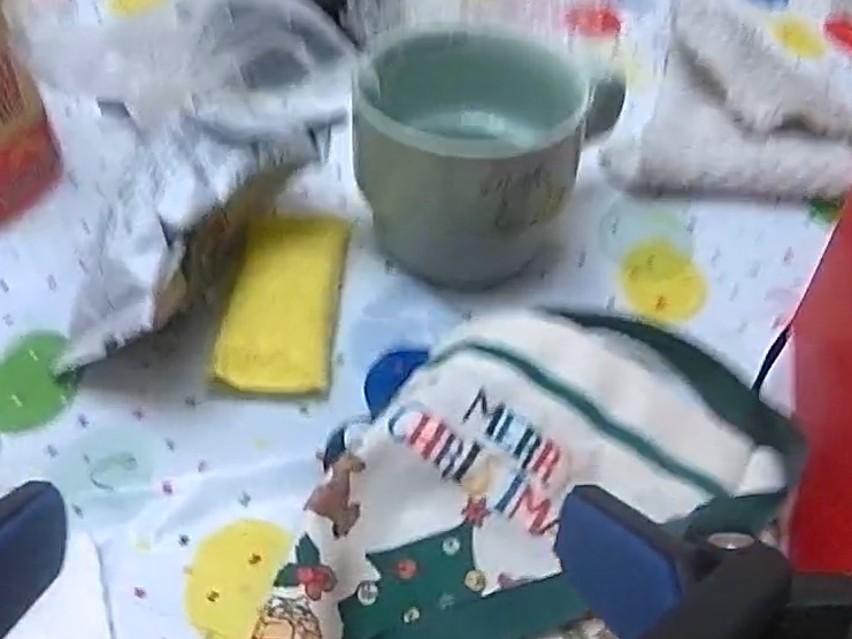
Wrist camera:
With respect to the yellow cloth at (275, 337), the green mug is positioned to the right in the frame.
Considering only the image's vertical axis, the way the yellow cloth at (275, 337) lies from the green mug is down.
